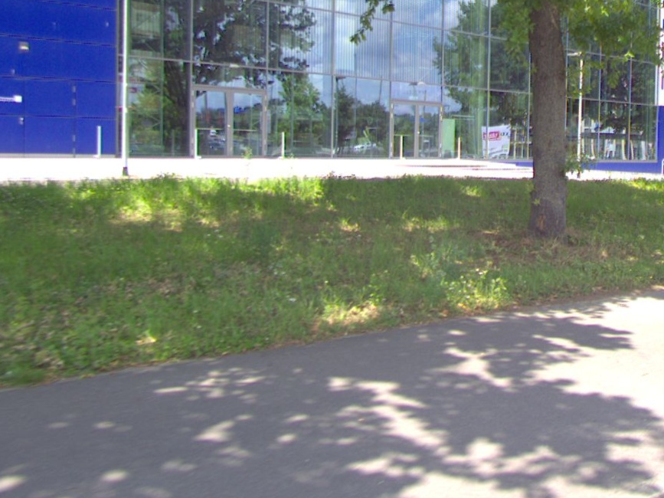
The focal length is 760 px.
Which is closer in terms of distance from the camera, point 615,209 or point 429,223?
point 429,223

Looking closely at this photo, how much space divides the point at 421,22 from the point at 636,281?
23.3 meters

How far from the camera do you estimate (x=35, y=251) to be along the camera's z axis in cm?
836

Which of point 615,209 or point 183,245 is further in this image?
point 615,209

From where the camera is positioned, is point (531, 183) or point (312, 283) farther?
point (531, 183)

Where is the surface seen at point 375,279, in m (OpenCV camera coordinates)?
(0.46, 0.29, 7.75)

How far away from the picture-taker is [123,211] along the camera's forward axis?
10.8 m

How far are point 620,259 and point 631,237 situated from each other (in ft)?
8.24

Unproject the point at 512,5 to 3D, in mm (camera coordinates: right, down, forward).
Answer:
(1983, -2570, 8000)

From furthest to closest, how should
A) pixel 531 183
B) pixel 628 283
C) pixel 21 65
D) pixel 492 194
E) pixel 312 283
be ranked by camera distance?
1. pixel 21 65
2. pixel 492 194
3. pixel 531 183
4. pixel 628 283
5. pixel 312 283

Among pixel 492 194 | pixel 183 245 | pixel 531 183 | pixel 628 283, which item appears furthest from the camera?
pixel 492 194

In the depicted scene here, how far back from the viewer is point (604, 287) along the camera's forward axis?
25.3 feet

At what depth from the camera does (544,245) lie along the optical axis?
10.5 meters

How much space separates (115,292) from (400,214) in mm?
6144

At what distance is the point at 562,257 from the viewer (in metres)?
9.73

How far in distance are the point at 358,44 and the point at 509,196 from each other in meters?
6.24

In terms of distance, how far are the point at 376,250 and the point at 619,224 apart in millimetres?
5707

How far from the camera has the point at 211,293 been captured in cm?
703

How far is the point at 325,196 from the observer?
1296 cm

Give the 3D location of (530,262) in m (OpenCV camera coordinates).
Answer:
(2.50, 0.18, 9.38)

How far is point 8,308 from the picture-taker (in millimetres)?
6182

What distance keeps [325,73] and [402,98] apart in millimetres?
3542

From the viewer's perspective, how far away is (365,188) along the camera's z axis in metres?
14.1
